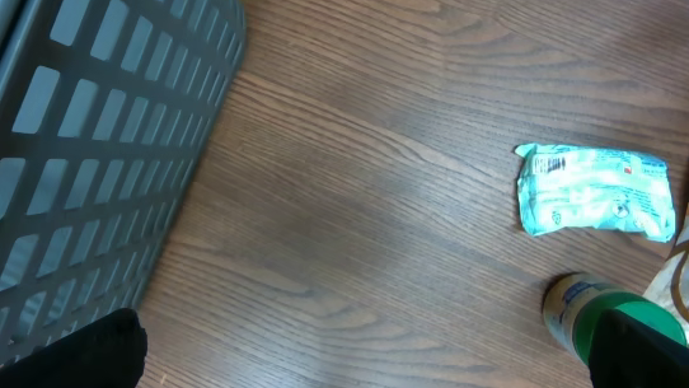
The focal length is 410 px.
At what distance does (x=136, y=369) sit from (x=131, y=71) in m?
0.154

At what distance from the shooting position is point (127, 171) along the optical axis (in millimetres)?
239

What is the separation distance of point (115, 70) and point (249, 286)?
25.3cm

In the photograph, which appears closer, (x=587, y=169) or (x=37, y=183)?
(x=37, y=183)

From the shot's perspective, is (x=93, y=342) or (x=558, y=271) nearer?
(x=93, y=342)

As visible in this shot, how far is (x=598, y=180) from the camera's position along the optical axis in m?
0.334

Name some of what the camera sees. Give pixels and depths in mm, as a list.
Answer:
- grey slatted basket [68, 125]: 171 mm

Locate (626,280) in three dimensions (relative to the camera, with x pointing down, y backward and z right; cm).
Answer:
(7.7, -36.6, 25.3)

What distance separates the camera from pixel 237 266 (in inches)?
15.50

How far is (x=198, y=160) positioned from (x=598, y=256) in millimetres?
376

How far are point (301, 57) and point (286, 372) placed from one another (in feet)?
0.971

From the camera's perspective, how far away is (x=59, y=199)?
0.187m

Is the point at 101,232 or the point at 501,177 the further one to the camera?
the point at 501,177

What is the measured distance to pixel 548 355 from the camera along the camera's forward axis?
0.375 meters

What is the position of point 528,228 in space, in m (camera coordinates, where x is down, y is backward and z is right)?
(0.030, -0.355, 0.159)

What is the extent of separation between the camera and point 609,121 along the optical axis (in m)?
0.361

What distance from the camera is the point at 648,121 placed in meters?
0.358

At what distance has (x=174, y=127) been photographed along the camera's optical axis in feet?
0.913
